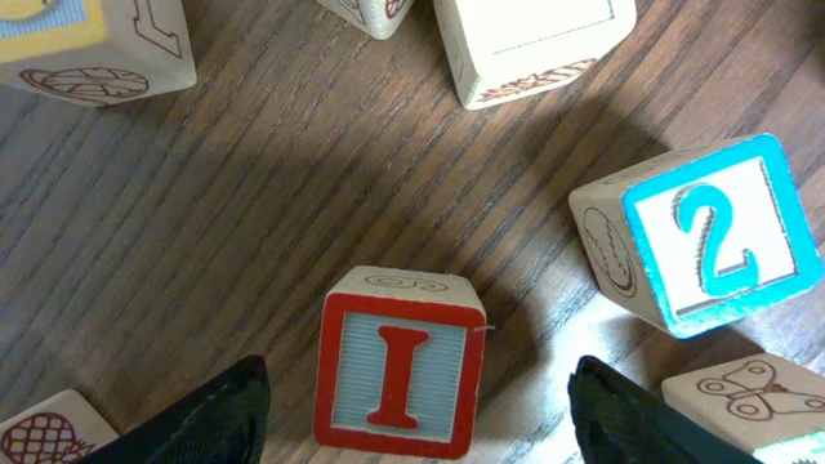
### In OpenGL-style texture coordinates with v = 0 at the bottom of the image, which has the greater v, the block at x=405, y=320 or the cube at x=93, y=52?
the cube

### So that the arms' paths don't cross, which object should the right-hand arm in the image handle, the cube at x=93, y=52 or the block at x=405, y=320?
the block

### Suppose wrapping paper unrolled sideways across the frame reached the block at x=405, y=320 first and the cube at x=93, y=52 second. Which edge, right or left, did it start at?
right

